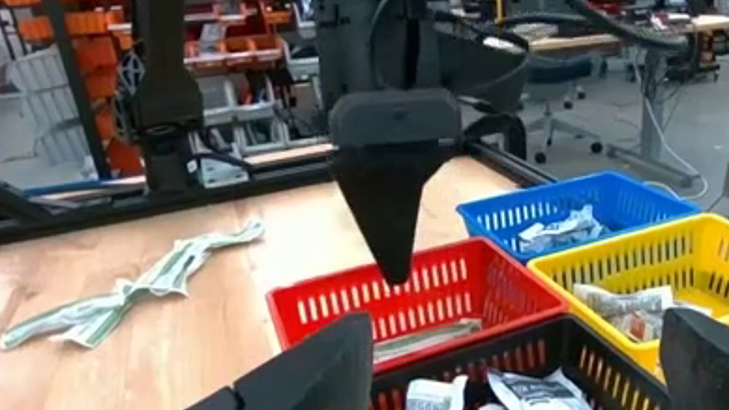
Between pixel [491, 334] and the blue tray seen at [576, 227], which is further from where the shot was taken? Of the blue tray seen at [576, 227] and pixel [491, 334], the one with the larger depth is the blue tray seen at [576, 227].
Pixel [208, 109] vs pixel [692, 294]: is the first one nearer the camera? no
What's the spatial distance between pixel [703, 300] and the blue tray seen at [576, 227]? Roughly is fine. Taking depth into account, pixel [703, 300] and the blue tray seen at [576, 227] are 10 centimetres apart.
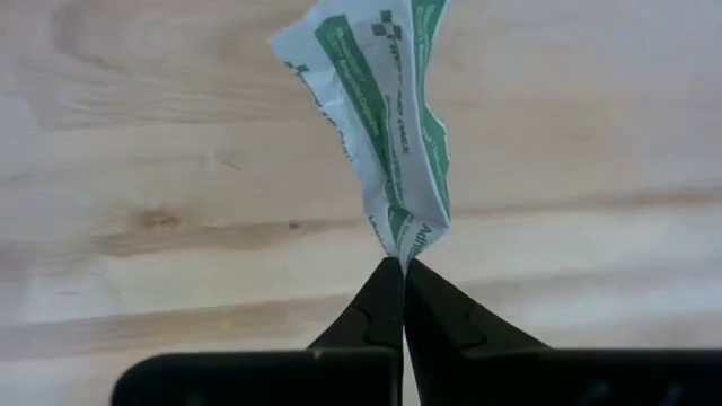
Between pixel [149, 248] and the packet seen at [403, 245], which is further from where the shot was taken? Of the packet seen at [403, 245] and pixel [149, 248], the one with the larger depth is pixel [149, 248].
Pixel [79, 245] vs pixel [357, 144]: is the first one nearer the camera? no
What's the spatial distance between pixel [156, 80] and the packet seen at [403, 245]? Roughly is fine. Taking depth into account, pixel [156, 80] and the packet seen at [403, 245] are 10 centimetres apart.
